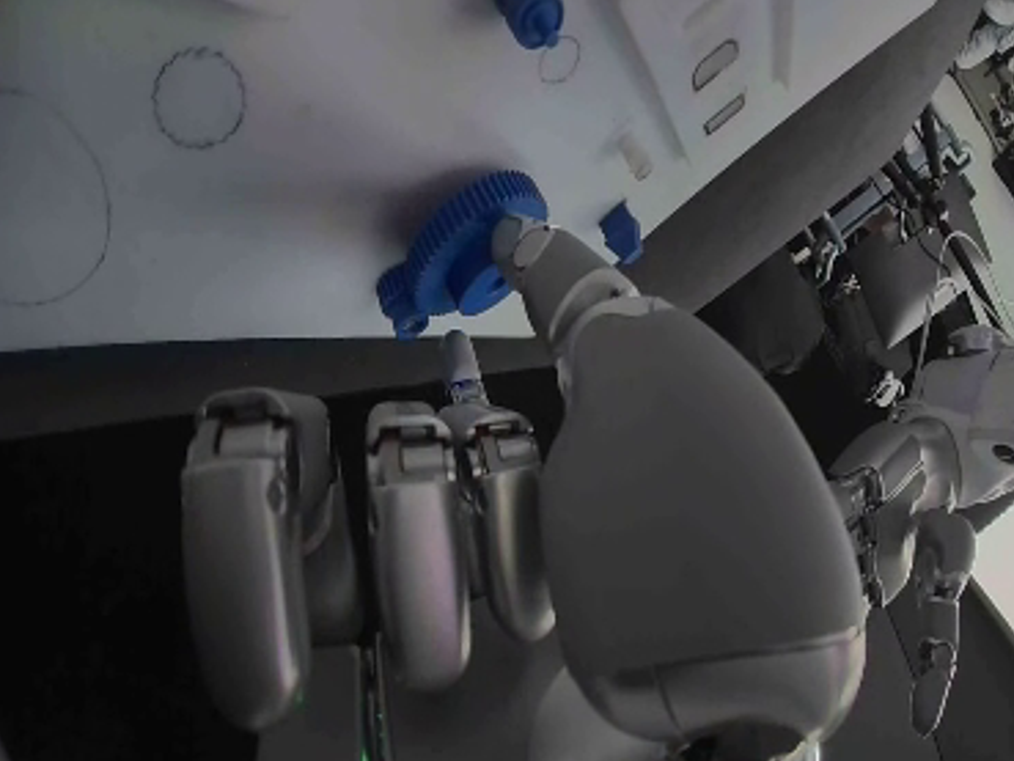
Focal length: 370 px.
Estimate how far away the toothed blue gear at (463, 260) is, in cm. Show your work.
Real size ≈ 7.5 cm
Endpoints: (400, 337), (532, 179)
Size in the image = √((532 - 400)² + (337 - 179)²) = 206 px
Depth = focal length · real size / size in the image = 370 · 7.5 / 206 = 13.5 cm
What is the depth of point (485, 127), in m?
0.106
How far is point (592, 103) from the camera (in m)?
0.120
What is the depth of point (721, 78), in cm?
13.0
